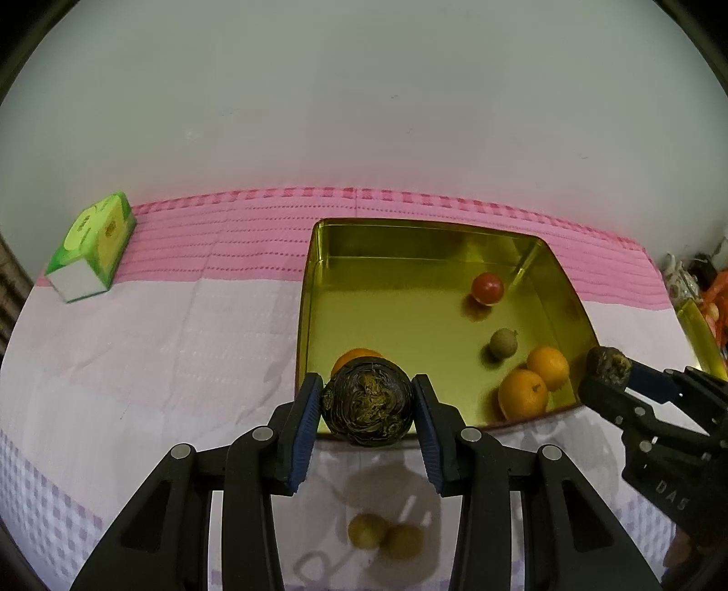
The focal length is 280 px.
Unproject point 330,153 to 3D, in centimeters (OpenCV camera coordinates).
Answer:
(-4.3, -18.7, 30.2)

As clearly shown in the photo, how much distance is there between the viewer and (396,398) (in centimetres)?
10.2

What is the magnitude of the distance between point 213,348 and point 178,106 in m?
0.303

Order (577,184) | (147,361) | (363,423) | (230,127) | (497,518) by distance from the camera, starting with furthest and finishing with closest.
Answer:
(577,184) → (230,127) → (147,361) → (363,423) → (497,518)

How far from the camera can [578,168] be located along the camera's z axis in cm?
28.6

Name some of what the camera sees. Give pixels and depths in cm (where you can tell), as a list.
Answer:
- dark wrinkled fruit [367,408]: 9.9 cm
- green tissue box [93,247]
- gold-lined tin [306,318]

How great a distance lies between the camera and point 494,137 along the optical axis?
0.275m

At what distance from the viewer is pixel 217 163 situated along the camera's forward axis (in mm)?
295

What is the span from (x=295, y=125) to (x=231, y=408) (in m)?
0.301

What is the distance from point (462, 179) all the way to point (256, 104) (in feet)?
0.905

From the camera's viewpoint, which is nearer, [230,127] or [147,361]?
[147,361]

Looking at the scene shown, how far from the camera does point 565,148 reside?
26.8cm

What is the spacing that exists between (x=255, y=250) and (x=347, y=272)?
0.100 m

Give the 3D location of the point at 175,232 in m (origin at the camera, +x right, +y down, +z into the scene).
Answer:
(-0.237, -0.093, 0.283)

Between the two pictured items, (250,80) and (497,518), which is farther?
(250,80)

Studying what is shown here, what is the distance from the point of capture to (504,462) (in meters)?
0.062

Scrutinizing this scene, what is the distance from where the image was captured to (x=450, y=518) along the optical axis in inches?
5.64

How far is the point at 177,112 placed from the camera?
0.226m
